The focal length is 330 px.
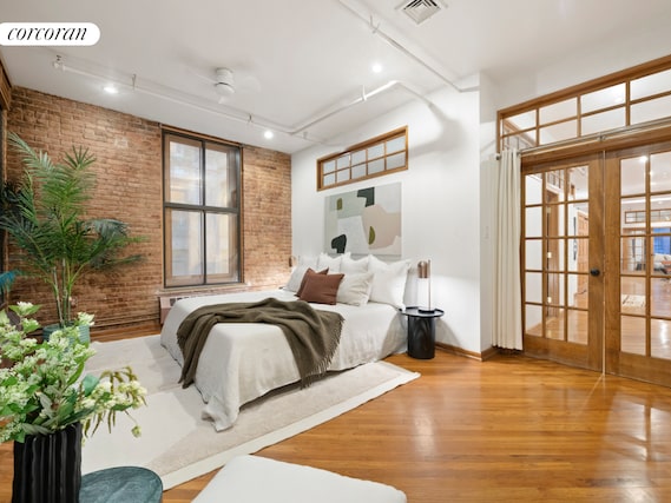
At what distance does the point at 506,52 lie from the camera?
298 cm

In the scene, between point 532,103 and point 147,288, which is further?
point 147,288

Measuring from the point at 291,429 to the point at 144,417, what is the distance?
0.99 metres

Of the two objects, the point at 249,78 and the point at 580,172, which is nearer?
the point at 580,172

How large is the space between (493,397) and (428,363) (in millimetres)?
806

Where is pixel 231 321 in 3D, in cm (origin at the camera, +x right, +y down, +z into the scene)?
(-82, 55, 269)

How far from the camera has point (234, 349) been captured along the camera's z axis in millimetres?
2316

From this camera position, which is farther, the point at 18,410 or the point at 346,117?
the point at 346,117

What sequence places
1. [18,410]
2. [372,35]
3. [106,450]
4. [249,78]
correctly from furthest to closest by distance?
[249,78] > [372,35] > [106,450] > [18,410]

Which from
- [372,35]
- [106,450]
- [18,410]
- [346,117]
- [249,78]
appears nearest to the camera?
[18,410]

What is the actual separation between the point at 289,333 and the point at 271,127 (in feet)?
10.7

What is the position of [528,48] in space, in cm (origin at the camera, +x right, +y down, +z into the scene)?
(172, -180, 291)

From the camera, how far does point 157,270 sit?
4.74m

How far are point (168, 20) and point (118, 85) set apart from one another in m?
1.29

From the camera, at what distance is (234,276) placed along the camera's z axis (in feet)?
18.5

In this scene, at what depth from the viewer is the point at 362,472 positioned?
1.70 metres

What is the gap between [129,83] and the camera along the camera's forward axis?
3.63m

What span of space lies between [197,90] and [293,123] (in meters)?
1.37

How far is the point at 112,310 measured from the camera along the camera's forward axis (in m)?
4.39

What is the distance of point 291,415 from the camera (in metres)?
2.29

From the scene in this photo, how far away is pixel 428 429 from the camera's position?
207cm

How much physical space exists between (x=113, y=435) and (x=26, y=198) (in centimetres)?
280

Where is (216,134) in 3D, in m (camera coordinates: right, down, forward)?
(-1.81, -1.79, 5.21)
